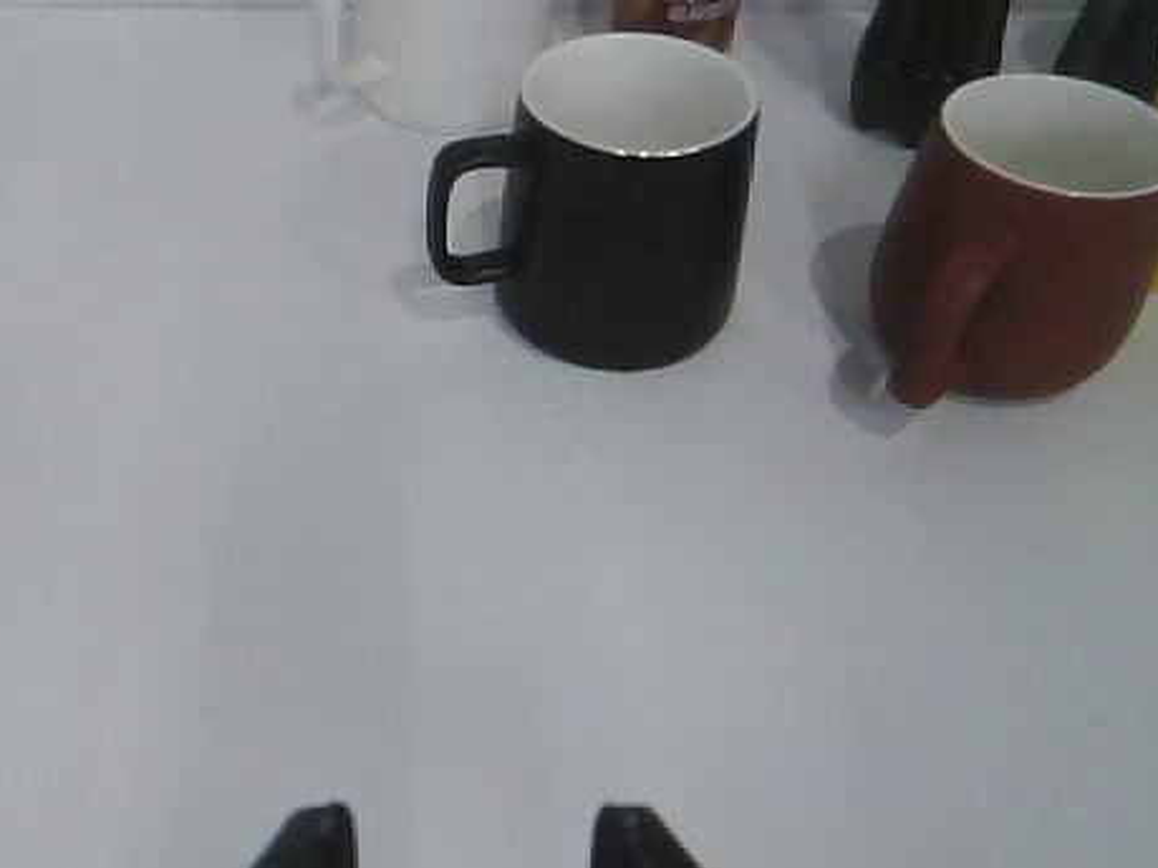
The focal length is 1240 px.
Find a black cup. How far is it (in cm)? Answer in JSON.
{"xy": [629, 152], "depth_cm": 38.3}
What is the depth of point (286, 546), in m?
0.385
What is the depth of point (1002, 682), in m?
0.352
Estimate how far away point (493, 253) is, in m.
0.440
